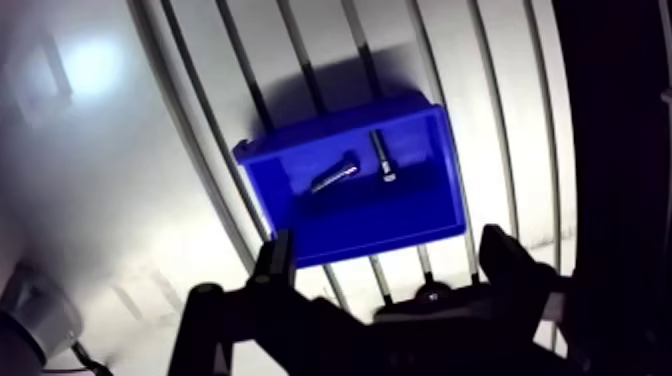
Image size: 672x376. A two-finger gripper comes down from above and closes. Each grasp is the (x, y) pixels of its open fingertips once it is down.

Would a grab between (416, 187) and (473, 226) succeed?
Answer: Yes

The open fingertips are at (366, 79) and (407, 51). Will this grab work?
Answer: No

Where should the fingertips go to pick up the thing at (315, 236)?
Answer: [[310, 100], [324, 158]]

